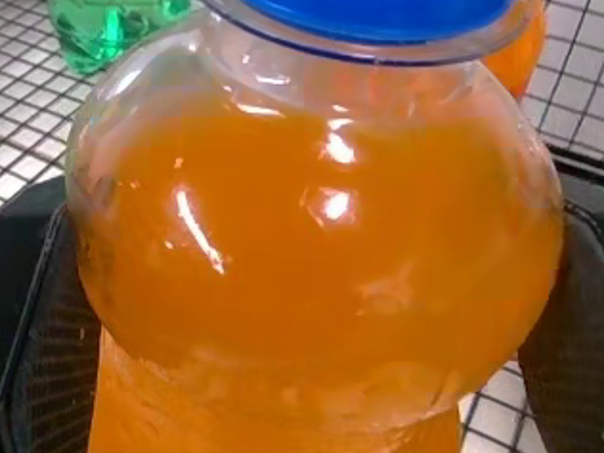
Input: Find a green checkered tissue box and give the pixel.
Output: No green checkered tissue box in view
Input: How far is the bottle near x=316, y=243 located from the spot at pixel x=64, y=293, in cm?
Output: Approximately 2.5 cm
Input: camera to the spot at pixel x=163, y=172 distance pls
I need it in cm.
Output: Approximately 7.0 cm
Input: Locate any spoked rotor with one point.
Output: Spoked rotor not found
